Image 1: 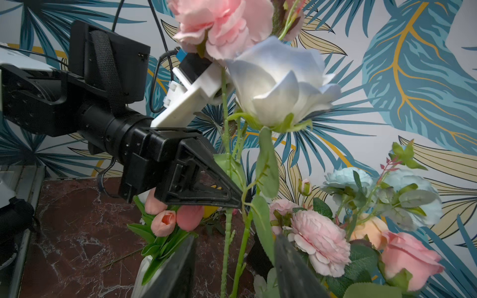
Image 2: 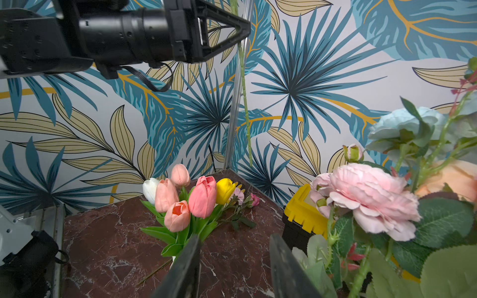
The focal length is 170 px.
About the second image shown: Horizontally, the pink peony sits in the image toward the right.
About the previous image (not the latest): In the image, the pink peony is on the right.
